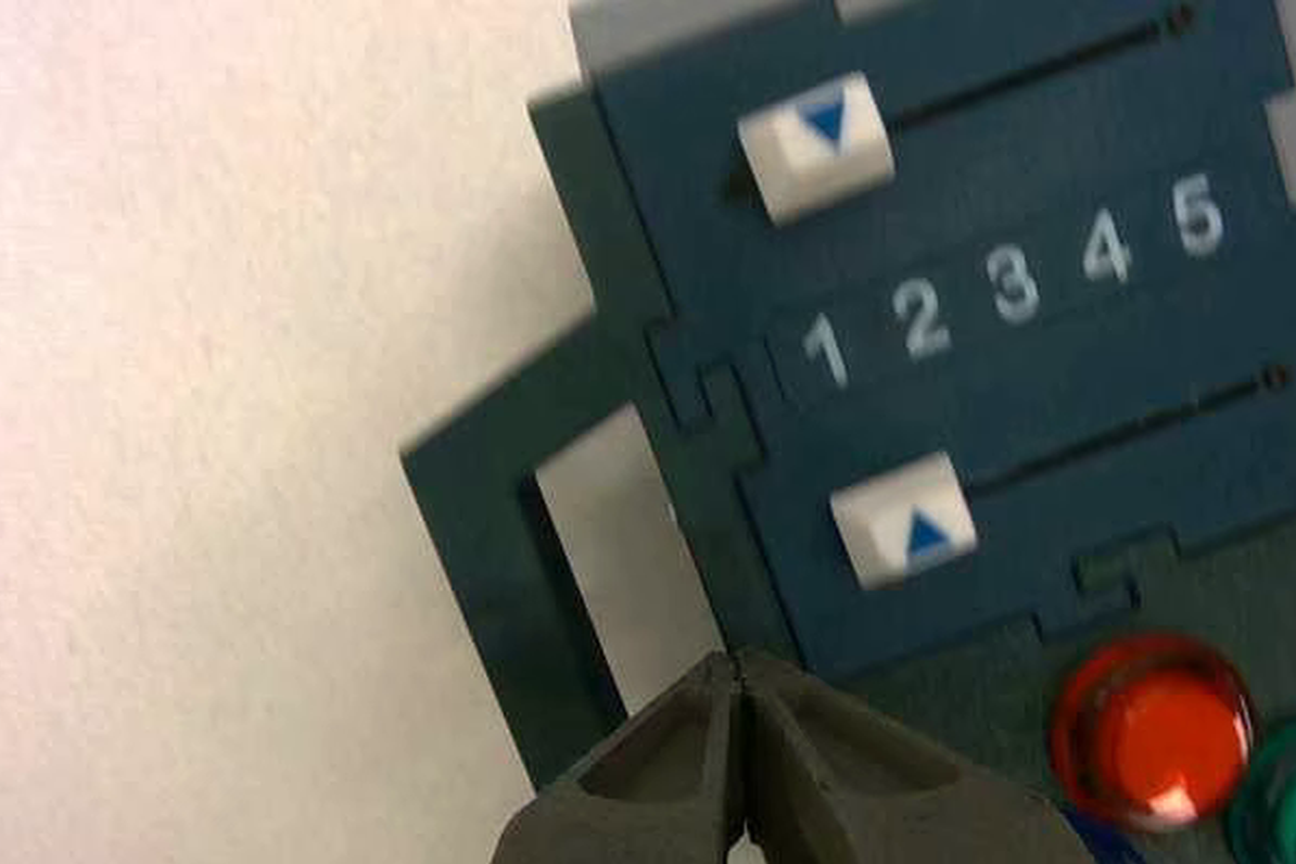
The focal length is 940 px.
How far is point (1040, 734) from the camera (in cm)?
15.2
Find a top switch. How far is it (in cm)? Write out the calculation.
Location: (815, 140)
Edge pixels: (755, 174), (882, 123)
Size in pixels = sqrt((882 - 755)^2 + (174 - 123)^2) = 137 px
Real size ≈ 1.8 cm
Depth = focal length * real size / size in pixels = 940 * 1.8 / 137 = 12.4 cm
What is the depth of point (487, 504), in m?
0.144
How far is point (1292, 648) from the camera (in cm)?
15.1
